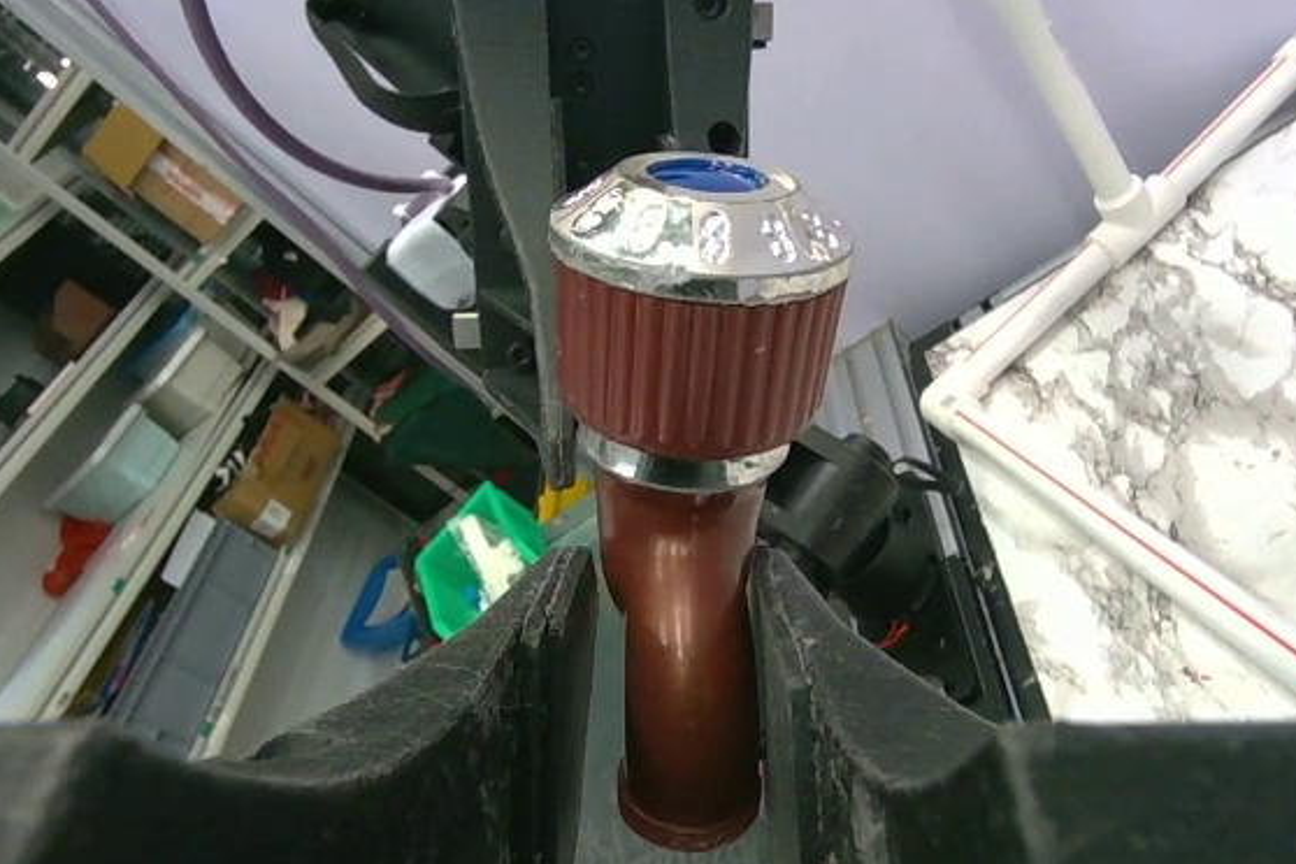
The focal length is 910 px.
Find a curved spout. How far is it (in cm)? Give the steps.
Location: (695, 653)
Opposite edges: (676, 851), (679, 493)
Span in pixels = √((679 - 676)² + (851 - 493)²) = 358 px
Physical span ≈ 4.6 cm
Depth = focal length × physical span / span in pixels = 910 × 4.6 / 358 = 11.7 cm
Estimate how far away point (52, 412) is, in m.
2.261
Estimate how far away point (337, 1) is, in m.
0.271
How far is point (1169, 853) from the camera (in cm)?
3.1
